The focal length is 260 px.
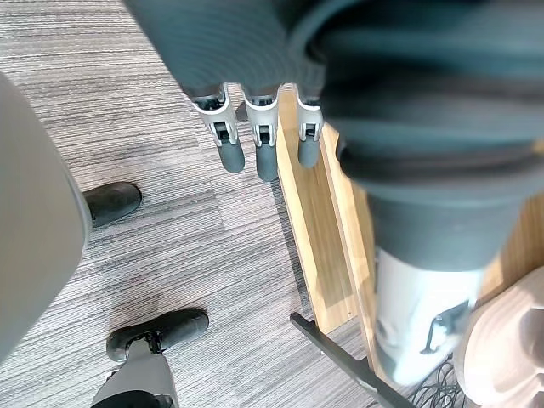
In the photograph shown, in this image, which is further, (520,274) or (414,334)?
(520,274)

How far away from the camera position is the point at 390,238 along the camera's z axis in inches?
2.52

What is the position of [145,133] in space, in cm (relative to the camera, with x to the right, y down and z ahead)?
(-26.1, -15.2, 50.1)

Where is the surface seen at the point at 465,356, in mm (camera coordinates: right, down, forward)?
(168, 132, 231)

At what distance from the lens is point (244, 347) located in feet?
2.01

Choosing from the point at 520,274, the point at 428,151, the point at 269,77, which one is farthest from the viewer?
the point at 520,274

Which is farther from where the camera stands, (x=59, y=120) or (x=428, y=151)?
(x=59, y=120)

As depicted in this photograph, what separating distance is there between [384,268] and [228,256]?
543mm

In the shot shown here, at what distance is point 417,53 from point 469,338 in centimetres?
27.8

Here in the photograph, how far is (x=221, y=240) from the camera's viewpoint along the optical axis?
1.892 feet

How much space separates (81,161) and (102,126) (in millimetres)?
74

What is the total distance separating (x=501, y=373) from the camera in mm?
211

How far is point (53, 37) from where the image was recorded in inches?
17.15

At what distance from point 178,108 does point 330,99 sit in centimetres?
54.8

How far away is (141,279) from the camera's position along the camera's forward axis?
0.51m

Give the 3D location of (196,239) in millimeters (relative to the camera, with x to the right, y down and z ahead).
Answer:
(-179, 61, 554)

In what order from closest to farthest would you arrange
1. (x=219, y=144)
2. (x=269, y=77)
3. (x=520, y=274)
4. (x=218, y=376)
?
(x=269, y=77) < (x=219, y=144) < (x=520, y=274) < (x=218, y=376)

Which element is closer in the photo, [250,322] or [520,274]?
[520,274]

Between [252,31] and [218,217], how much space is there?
533 mm

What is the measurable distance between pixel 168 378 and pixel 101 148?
41.2 centimetres

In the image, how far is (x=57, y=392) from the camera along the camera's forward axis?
0.46 m

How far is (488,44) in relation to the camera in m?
0.04

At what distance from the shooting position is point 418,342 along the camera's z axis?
0.07 metres
